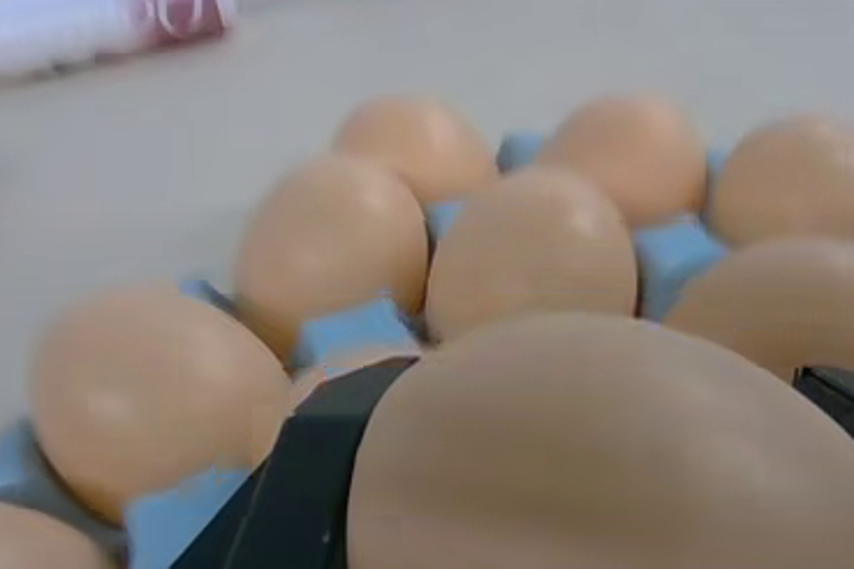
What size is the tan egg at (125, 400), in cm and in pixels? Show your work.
Physical size ≈ 3.8 cm
Endpoints: (40, 440), (254, 340)
Apparent size = √((254 − 40)² + (440 − 340)²) = 236 px
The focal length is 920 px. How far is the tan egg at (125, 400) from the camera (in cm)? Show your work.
Distance = focal length × physical size / apparent size = 920 × 3.8 / 236 = 14.8 cm
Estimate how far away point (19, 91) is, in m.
0.421
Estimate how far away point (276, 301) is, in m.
0.182
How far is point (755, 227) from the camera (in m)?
0.202
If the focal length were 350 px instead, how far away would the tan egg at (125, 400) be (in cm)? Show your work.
Distance = focal length × physical size / apparent size = 350 × 3.8 / 236 = 5.6 cm
